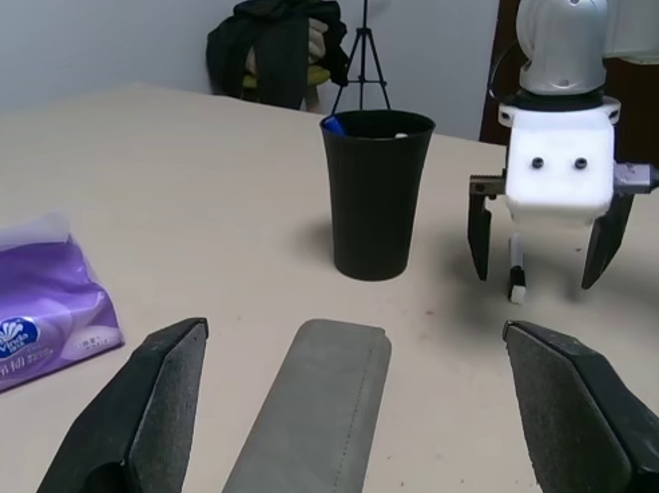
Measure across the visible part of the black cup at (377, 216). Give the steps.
Actual span ≈ 13.0 cm
Endpoints: (377, 111), (377, 279)
Apparent span = 279 − 111 = 168 px
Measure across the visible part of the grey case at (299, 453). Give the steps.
Actual span ≈ 5.7 cm
Endpoints: (251, 431), (363, 483)
Apparent span = √((363 − 251)² + (483 − 431)²) = 123 px
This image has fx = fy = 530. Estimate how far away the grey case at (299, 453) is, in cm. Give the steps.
Distance from the camera = focal length × actual span / apparent span = 530 × 5.7 / 123 = 24.6 cm
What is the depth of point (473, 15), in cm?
201.3
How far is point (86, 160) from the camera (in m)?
0.686
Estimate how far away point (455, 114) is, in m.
2.238
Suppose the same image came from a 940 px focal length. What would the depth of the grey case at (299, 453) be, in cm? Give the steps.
Distance from the camera = focal length × actual span / apparent span = 940 × 5.7 / 123 = 43.6 cm
